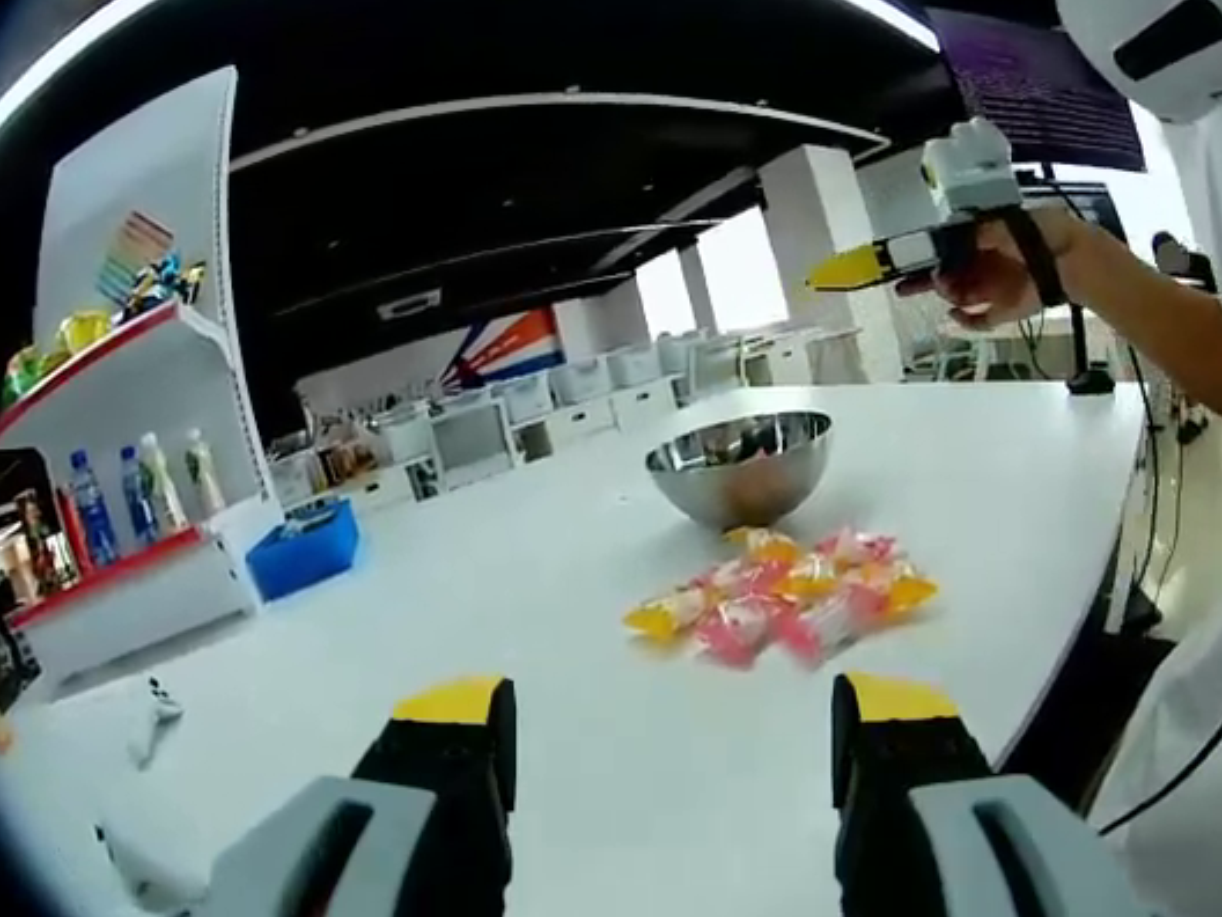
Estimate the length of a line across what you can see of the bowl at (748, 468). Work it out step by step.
Real size ~ 16.1 cm
Opposite edges: (655, 481), (825, 462)
Size in the image = sqrt((825 - 655)**2 + (481 - 462)**2) = 171 px
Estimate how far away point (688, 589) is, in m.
0.364
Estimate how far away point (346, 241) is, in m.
3.309
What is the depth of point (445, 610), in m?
0.464
